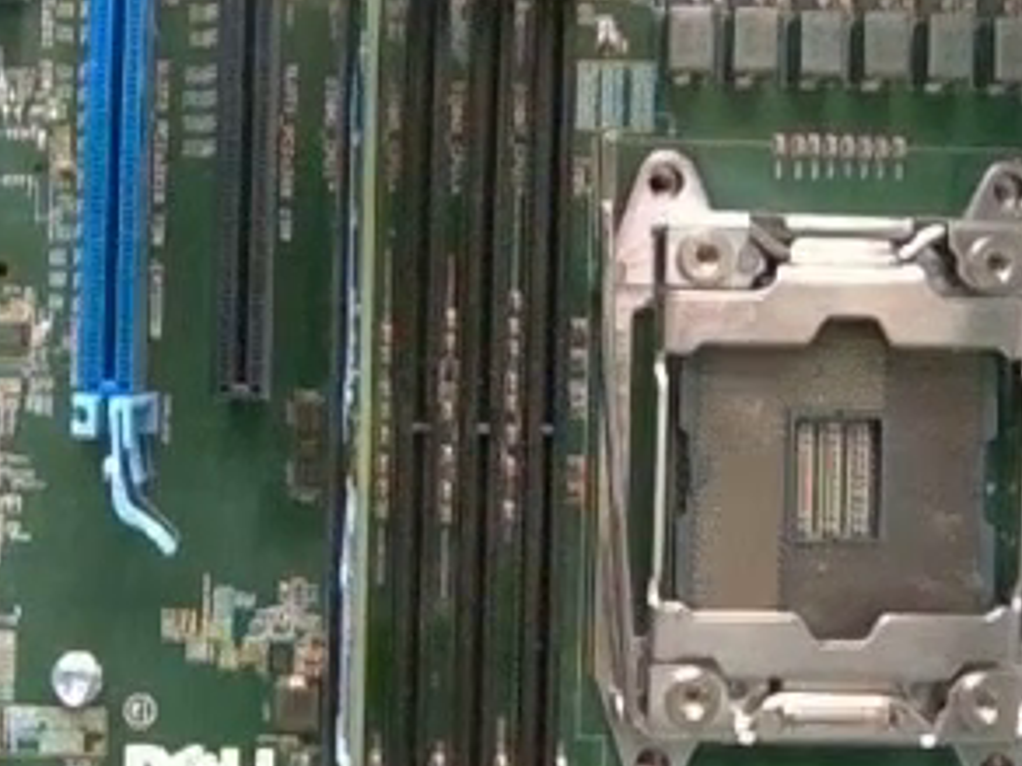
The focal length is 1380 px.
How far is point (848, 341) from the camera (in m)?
0.222
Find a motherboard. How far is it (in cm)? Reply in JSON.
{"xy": [488, 187], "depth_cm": 22.5}
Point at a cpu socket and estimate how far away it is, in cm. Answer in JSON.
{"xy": [838, 410], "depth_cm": 22.3}
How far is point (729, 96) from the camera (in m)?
0.226
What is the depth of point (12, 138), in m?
0.227
